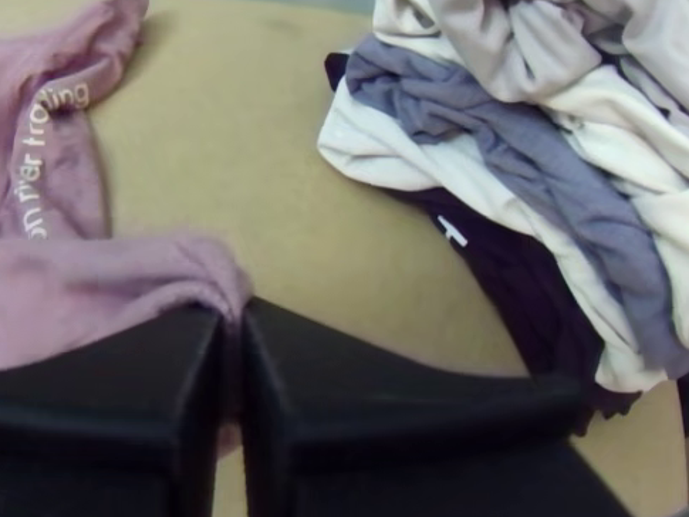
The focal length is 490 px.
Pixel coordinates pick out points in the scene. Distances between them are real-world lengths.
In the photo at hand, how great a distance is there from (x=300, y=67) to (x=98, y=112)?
0.540 ft

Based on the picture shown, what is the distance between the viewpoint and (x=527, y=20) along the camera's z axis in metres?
0.186

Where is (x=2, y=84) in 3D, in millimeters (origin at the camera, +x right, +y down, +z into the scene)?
(-243, -121, 271)

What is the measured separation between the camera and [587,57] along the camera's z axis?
7.41 inches

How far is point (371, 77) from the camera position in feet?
0.939

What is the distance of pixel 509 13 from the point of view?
19.4 cm

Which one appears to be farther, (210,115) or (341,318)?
(210,115)

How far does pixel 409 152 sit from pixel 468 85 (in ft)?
0.194

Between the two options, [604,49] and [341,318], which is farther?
[341,318]

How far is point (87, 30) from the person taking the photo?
0.289 metres

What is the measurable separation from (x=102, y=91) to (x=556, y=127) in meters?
0.297

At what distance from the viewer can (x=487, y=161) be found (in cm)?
25.0

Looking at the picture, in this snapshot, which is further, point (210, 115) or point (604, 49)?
point (210, 115)

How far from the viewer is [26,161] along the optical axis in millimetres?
251

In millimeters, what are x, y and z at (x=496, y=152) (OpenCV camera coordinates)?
(80, -51, 240)

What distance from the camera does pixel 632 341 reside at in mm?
211

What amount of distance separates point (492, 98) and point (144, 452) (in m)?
0.235
